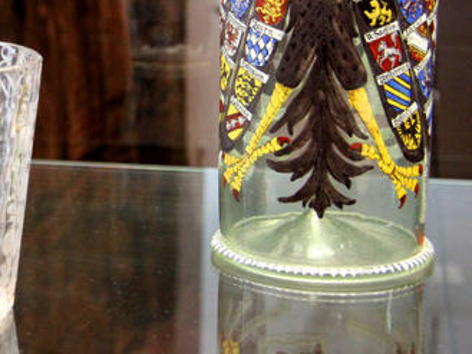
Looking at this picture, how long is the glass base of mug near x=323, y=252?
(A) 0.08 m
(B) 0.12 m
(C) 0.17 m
(B)
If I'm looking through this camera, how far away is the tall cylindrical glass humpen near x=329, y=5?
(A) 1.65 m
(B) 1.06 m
(B)
